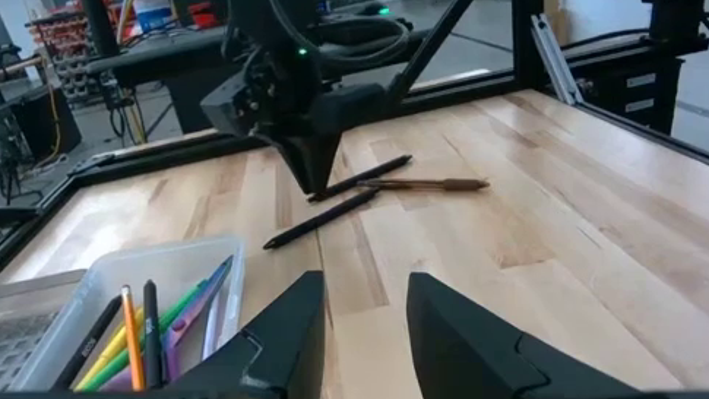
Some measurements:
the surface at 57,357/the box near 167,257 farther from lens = the box near 167,257
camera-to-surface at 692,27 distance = 76.3cm
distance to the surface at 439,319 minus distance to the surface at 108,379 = -22.3cm
